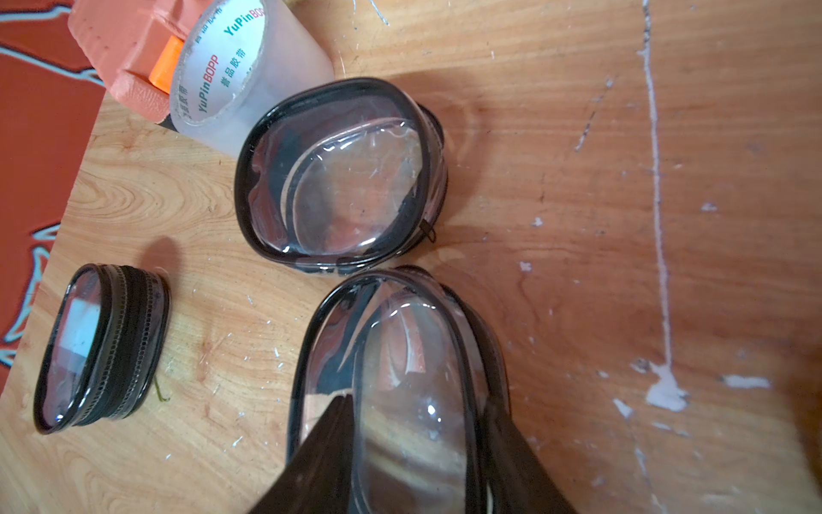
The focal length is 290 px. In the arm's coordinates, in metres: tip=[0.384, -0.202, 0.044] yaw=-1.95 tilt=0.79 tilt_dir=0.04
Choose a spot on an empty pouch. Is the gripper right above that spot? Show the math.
Empty pouch: at (338, 173)
Going straight down, the gripper lands at: (441, 392)
Gap right in the image: about -0.060 m
Gap up in the image: about 0.106 m
Image right, in the arm's axes = (cos(yaw), sin(yaw)) = (cos(-1.95), sin(-1.95)) = (-0.370, -0.929)
Image up, in the arm's axes = (-sin(yaw), cos(yaw)) = (0.929, -0.370)
Move = gap right * image right + gap up * image up = -0.060 * (-0.370, -0.929) + 0.106 * (0.929, -0.370) = (0.121, 0.017) m
New position = tip + move = (0.384, -0.202) + (0.121, 0.017) = (0.505, -0.185) m
Length of the move = sqrt(0.121^2 + 0.017^2) = 0.122 m
Lined up (within 0.02 m)? 0.122 >= 0.02, so no
